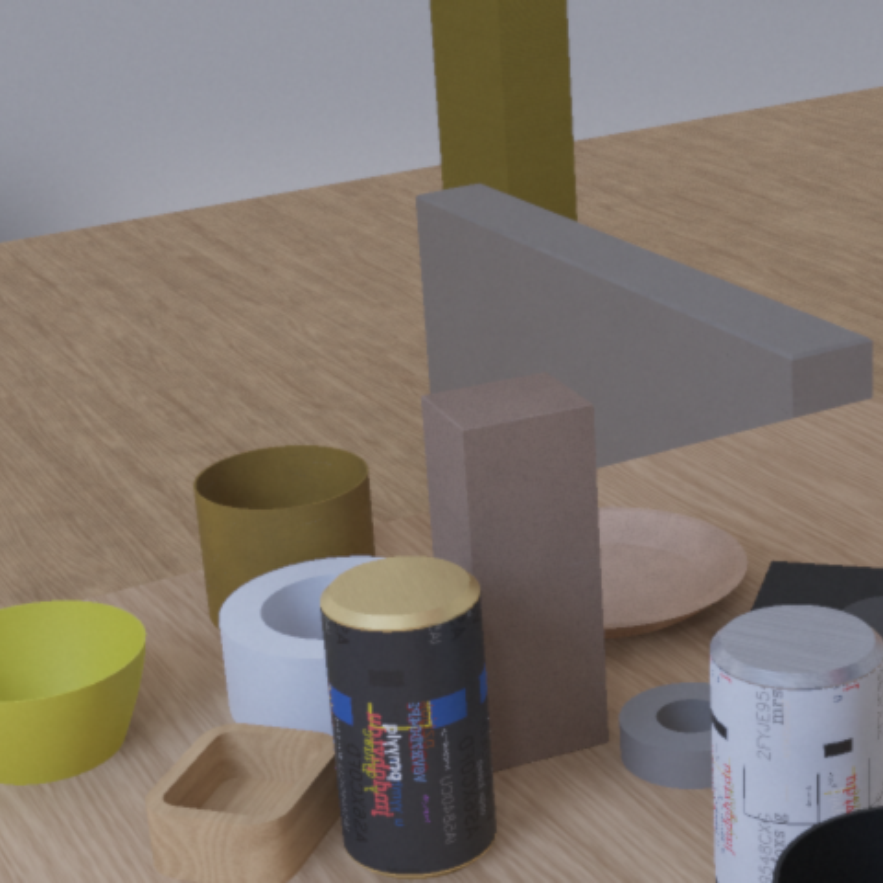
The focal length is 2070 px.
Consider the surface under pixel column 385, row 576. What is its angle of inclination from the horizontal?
Roughly 0°
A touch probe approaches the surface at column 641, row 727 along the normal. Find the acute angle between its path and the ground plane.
Roughly 90°
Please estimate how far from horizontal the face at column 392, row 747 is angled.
Roughly 90°
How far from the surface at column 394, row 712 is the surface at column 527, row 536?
Roughly 11.7 cm
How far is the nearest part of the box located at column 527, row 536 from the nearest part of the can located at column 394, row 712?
Roughly 2.8 cm
